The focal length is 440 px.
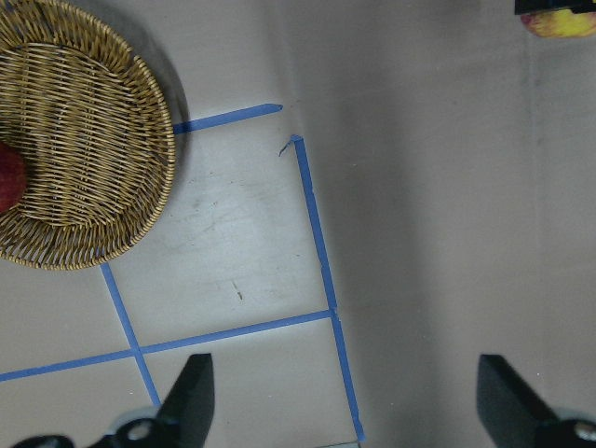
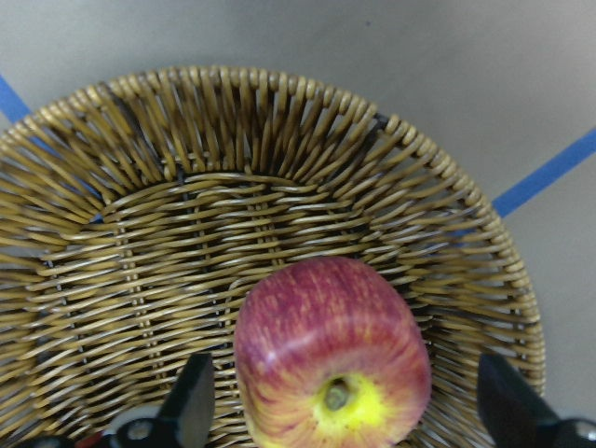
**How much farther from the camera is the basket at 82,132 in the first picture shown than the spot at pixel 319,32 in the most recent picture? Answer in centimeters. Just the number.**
25.0

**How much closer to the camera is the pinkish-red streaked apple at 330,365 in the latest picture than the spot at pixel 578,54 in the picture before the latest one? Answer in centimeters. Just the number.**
28.9

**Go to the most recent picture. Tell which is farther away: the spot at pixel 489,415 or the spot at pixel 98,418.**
spot at pixel 98,418

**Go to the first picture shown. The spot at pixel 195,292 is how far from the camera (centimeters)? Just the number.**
49.4

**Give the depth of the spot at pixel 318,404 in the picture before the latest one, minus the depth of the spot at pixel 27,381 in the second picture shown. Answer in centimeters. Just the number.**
35.3

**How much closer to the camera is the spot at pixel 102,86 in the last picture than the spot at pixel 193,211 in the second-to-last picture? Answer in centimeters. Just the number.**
32.6

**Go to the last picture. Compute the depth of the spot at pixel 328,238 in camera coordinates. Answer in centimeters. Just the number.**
19.2

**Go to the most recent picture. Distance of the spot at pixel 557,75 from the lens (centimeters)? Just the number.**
18.9

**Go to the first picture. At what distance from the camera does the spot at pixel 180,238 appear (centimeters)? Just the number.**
47.4

